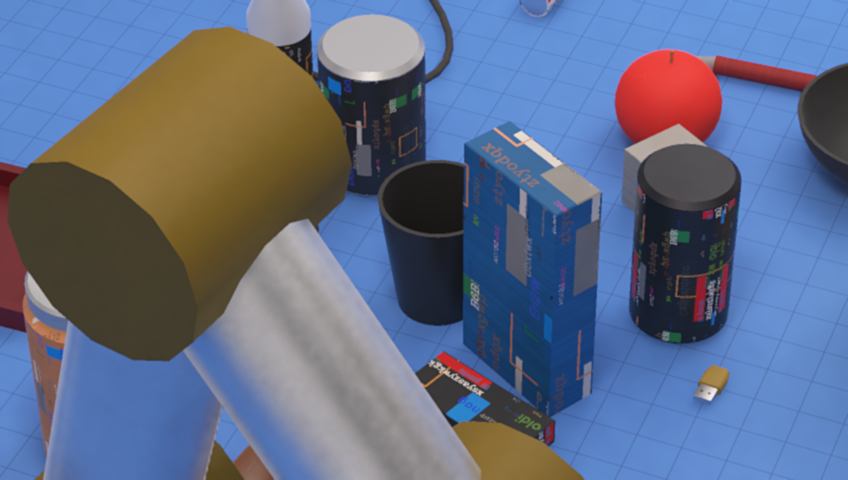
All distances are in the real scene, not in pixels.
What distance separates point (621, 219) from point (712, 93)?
112 mm

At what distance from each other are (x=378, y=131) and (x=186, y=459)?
1.598 ft

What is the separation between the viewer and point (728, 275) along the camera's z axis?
1.605 m

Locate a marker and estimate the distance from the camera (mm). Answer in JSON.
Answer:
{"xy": [758, 72], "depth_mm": 1830}

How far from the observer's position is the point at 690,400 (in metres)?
1.589

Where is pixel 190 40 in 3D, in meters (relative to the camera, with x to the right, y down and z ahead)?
(-0.110, -0.094, 1.166)

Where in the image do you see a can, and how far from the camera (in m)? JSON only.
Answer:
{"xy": [684, 242], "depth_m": 1.566}

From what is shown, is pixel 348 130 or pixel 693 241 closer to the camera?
pixel 693 241

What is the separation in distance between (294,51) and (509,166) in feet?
1.031

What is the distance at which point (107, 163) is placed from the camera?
1.086m

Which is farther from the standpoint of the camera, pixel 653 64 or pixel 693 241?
pixel 653 64

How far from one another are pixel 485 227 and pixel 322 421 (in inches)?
16.53

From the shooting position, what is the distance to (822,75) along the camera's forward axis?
1770mm

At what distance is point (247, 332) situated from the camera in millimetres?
1128

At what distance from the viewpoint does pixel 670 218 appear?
155.6 cm

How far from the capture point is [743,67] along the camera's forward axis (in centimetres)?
183.3

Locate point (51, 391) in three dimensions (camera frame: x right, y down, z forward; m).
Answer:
(-0.223, 0.091, 1.485)

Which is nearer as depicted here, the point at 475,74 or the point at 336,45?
the point at 336,45

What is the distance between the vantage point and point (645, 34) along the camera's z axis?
1.886 m
